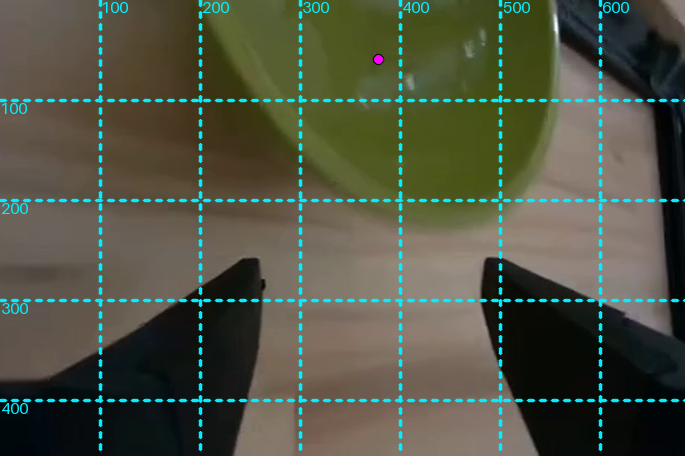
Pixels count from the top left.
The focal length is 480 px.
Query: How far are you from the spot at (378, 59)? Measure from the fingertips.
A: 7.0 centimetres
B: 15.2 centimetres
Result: B
